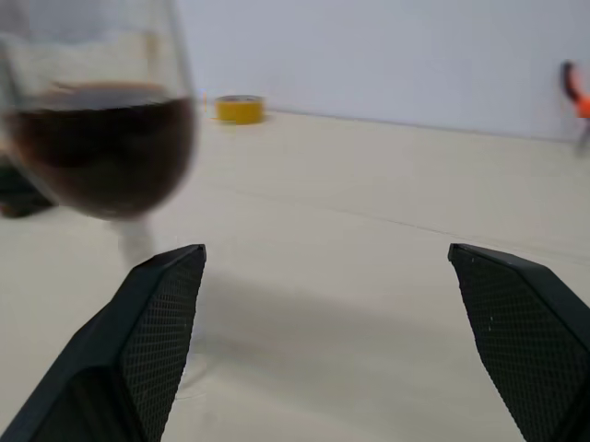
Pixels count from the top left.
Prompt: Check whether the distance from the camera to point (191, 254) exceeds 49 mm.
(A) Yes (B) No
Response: A

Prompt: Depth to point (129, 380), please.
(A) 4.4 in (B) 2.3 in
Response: B

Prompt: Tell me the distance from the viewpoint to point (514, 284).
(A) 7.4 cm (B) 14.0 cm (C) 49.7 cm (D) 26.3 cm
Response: A

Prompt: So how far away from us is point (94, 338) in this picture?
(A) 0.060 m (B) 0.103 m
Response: A

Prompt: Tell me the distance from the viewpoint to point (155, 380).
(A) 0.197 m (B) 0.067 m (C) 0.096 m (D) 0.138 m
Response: B

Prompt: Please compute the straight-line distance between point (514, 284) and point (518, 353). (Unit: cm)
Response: 1.4 cm

